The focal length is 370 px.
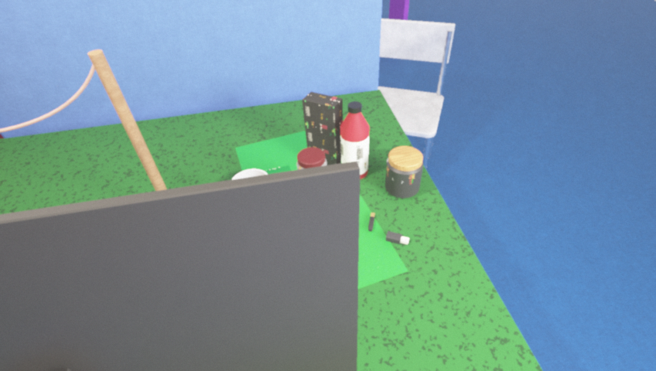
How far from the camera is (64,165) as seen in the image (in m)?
0.995

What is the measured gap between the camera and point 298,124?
108.8 cm

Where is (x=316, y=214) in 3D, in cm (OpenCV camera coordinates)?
(-0.8, 1.9, 24.9)

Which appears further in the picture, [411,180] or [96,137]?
[96,137]

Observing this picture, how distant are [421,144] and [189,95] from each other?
1.735 metres

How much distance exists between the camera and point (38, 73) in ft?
3.457

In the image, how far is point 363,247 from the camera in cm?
74.7

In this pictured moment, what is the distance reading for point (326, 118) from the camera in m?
0.837

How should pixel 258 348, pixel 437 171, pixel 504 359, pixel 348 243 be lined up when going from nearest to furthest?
pixel 348 243
pixel 258 348
pixel 504 359
pixel 437 171

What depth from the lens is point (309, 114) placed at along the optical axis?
85.4 cm

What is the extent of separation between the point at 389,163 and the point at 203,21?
67.5cm

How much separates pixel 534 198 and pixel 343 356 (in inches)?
81.59

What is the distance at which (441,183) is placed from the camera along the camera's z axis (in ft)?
7.373

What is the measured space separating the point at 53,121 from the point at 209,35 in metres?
0.568

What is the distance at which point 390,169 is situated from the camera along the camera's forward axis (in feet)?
2.641

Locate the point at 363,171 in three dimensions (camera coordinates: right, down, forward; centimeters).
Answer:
(8.4, -3.2, 88.7)

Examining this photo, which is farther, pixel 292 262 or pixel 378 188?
pixel 378 188
